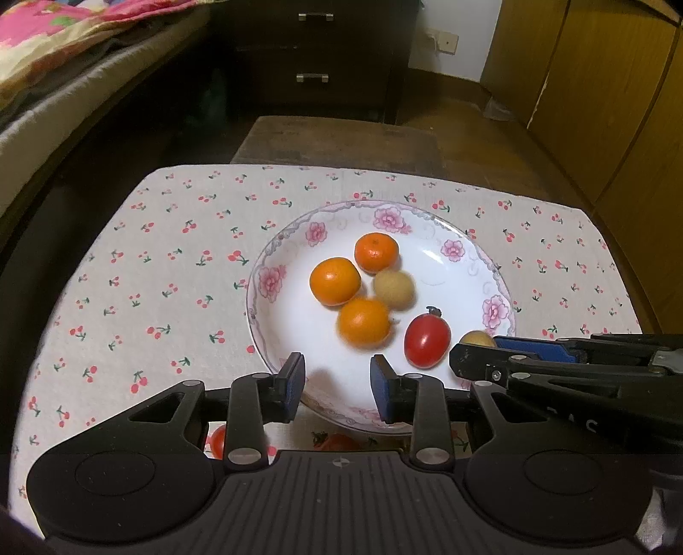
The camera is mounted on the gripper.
camera depth of the point at (400, 127): 44.7 cm
camera depth of the point at (557, 271): 28.3 cm
camera depth of the point at (577, 359): 13.0 cm
